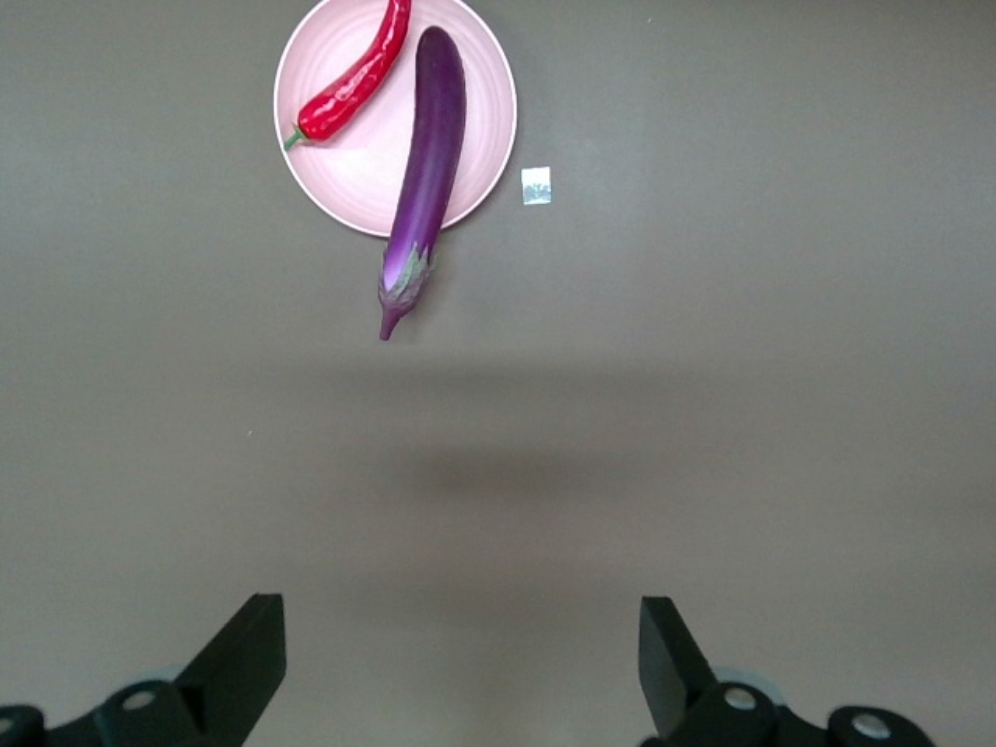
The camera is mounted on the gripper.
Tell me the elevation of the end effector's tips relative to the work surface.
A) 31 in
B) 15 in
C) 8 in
B

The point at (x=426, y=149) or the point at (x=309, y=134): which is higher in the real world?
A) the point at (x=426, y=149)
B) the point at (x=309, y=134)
A

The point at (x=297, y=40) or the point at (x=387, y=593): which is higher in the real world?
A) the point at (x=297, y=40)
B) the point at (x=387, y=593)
A

